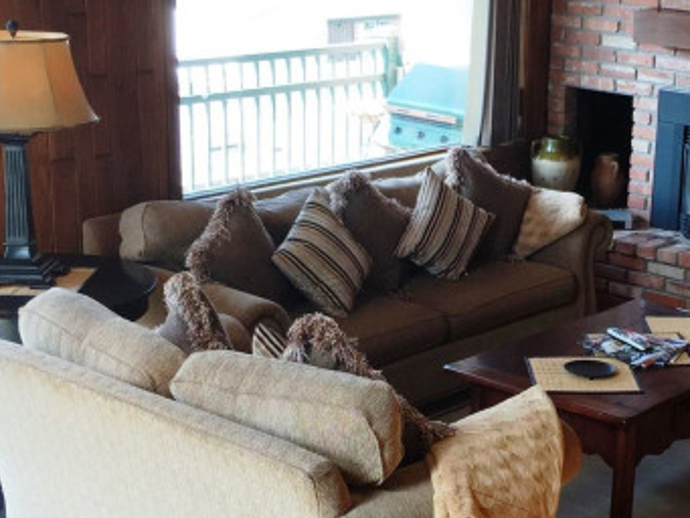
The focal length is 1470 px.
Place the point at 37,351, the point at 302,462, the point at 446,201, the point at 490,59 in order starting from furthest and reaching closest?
1. the point at 490,59
2. the point at 446,201
3. the point at 37,351
4. the point at 302,462

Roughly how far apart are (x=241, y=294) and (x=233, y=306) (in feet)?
0.32

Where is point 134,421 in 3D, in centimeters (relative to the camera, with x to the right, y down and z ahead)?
(-49, 38, 353)

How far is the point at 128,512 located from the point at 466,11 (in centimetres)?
419

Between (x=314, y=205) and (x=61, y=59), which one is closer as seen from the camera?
(x=61, y=59)

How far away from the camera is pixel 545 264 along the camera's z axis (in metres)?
6.13

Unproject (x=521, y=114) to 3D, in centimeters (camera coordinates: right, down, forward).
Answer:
(87, -71, 721)

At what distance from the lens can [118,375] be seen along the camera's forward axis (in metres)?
3.67

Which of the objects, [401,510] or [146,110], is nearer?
[401,510]

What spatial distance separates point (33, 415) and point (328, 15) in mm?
4197

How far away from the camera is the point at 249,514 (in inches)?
131

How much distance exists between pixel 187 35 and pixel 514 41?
1.55 metres

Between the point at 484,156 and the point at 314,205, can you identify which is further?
the point at 484,156

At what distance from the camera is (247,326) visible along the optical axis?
463cm

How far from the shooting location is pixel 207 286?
493cm

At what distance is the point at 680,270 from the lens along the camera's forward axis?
656 cm

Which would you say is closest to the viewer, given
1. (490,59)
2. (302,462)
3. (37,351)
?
(302,462)

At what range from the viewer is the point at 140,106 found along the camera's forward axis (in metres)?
5.52

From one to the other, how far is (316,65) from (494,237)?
5.89ft

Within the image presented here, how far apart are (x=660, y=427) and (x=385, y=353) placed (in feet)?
3.96

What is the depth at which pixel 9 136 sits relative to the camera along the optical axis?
4488mm

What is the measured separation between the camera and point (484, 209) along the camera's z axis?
608cm

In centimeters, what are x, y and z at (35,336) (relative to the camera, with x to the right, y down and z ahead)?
(-79, 20, 390)
